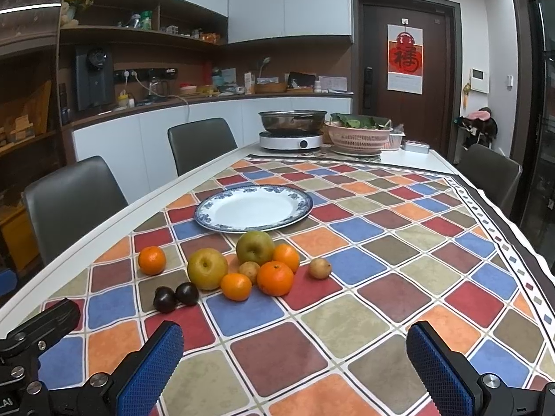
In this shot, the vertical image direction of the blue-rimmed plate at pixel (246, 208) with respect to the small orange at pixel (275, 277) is up.
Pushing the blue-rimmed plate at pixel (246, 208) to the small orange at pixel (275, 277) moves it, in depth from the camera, closer
